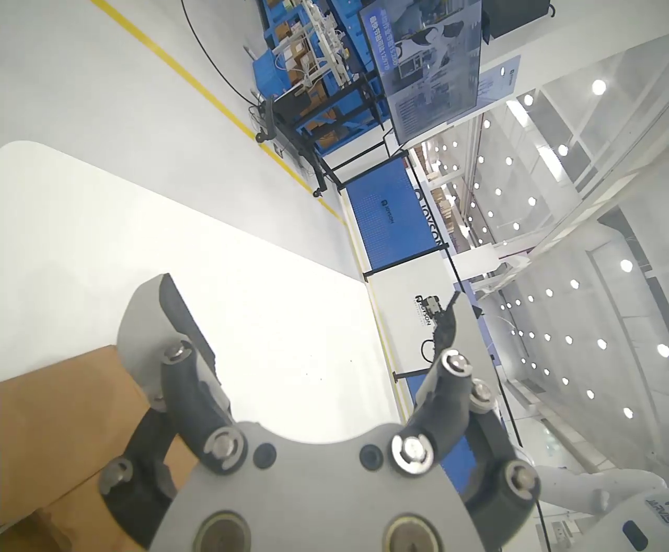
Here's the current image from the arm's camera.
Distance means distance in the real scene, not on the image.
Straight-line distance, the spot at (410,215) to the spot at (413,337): 5 feet.
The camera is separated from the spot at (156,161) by 3 feet.
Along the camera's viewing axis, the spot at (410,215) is 11 feet out.
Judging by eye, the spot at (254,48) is 9 feet from the camera.
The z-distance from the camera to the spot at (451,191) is 18 feet.
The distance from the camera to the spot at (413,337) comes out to 10 feet.
